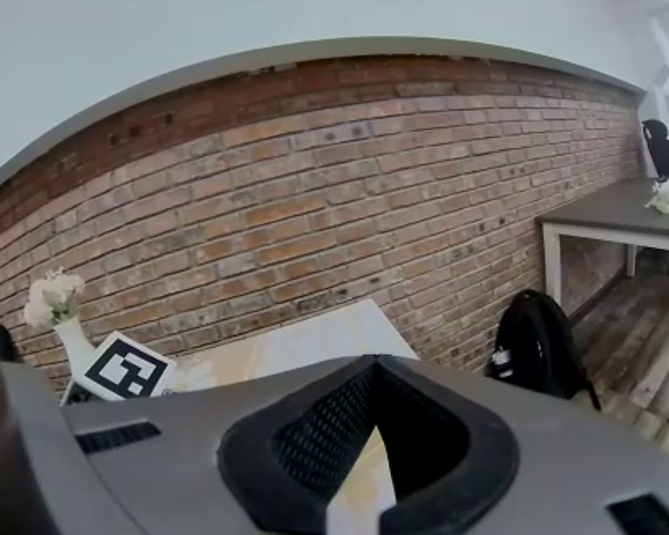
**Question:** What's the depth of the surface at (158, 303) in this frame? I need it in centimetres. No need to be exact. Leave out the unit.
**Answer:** 72

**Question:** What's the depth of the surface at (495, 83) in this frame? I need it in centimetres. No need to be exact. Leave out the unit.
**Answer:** 69

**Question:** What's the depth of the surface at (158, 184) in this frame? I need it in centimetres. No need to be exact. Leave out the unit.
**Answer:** 64

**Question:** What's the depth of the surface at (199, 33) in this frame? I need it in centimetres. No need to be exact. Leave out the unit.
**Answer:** 44

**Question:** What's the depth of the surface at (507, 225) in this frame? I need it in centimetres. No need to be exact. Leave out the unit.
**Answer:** 83

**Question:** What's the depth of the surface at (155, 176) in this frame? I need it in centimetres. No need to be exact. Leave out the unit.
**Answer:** 63

